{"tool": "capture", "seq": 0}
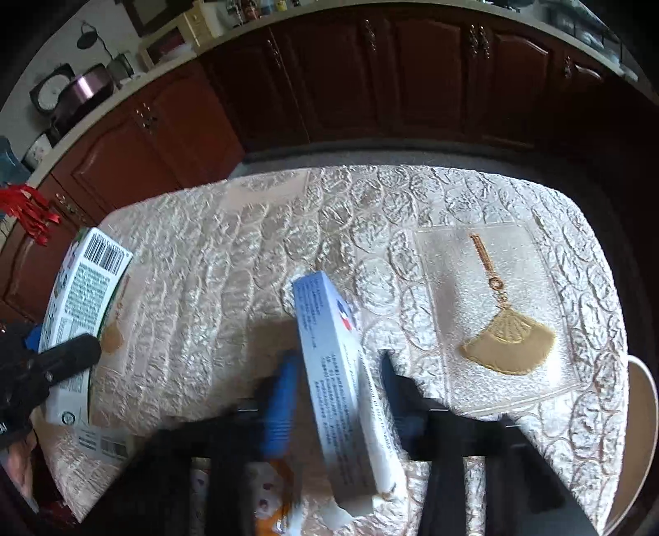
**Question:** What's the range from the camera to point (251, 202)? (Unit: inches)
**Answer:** ~9 inches

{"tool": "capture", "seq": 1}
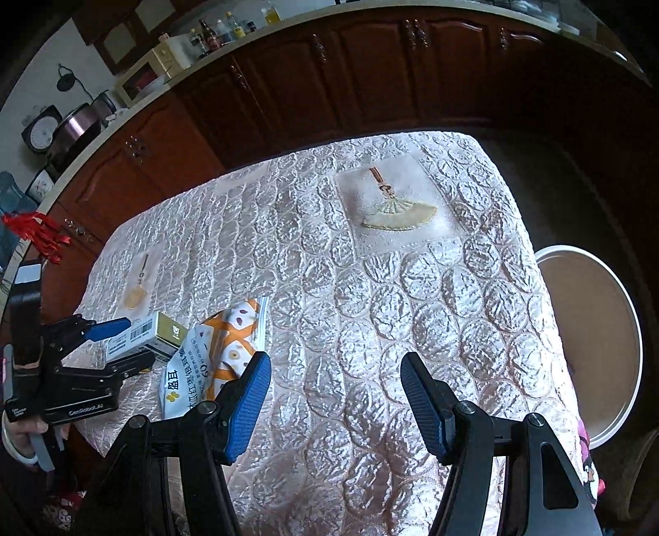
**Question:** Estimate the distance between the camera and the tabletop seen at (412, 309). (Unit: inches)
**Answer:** ~7 inches

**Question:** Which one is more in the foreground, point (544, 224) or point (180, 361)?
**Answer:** point (180, 361)

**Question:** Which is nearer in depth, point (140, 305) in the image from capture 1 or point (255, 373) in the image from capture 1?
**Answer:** point (255, 373) in the image from capture 1

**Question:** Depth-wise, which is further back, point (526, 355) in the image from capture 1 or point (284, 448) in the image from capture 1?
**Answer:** point (284, 448) in the image from capture 1

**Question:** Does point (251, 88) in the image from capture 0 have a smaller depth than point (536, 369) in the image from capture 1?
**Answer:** no

